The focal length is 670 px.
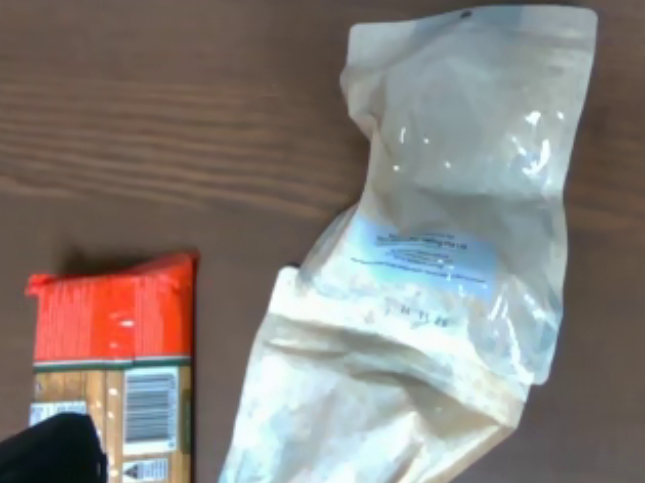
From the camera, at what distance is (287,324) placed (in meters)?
0.386

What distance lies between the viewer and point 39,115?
1.477 ft

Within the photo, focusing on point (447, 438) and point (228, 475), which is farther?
point (228, 475)

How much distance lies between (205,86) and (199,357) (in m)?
0.170

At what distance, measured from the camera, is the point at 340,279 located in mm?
356

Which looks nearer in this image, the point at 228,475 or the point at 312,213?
the point at 228,475

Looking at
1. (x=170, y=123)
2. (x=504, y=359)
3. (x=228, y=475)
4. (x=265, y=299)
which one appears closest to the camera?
(x=504, y=359)

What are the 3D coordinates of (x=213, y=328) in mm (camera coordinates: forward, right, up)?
(401, -61, -50)

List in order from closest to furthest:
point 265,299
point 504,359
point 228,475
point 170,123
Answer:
point 504,359 → point 228,475 → point 265,299 → point 170,123

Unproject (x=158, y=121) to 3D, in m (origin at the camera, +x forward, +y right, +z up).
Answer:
(0.436, -0.102, 0.076)

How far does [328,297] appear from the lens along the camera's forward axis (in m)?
0.372

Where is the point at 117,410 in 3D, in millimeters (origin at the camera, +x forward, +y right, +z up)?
(364, -104, -87)

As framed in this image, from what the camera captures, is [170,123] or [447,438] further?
[170,123]

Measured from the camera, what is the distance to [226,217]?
0.414m

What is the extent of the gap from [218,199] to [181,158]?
0.037m

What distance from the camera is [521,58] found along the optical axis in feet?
1.151

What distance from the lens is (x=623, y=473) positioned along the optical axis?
345 millimetres

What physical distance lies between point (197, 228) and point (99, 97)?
0.370 ft

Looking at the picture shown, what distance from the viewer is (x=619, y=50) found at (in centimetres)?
39.5

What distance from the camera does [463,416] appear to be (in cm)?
34.2

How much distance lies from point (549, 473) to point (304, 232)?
0.640 ft

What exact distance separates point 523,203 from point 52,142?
0.296 m

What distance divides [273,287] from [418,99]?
0.454 feet
